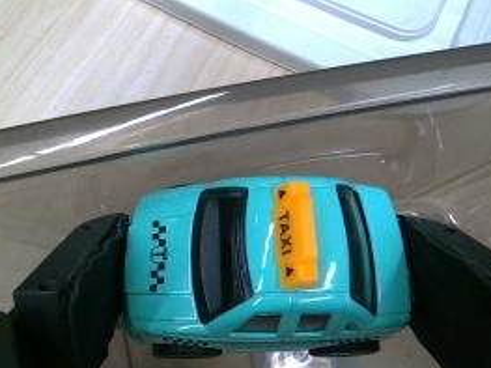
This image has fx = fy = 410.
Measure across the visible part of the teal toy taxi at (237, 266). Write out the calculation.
Real span: about 6.1 cm
Opposite edges: (126, 266), (406, 266)
Span in pixels = 406 - 126 = 280 px
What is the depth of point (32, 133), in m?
0.081
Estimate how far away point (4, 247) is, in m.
0.204
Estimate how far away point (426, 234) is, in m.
0.085
